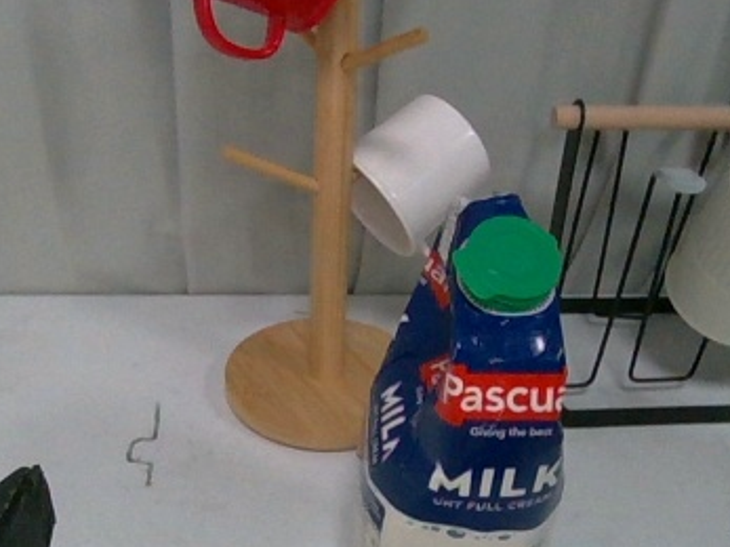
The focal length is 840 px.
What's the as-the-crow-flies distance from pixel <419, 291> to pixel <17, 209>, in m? about 0.331 metres
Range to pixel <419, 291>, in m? about 0.346 metres
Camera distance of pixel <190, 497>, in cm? about 44.5 centimetres
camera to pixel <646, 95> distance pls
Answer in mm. about 550 millimetres
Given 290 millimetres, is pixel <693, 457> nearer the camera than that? no
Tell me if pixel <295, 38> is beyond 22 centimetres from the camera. yes
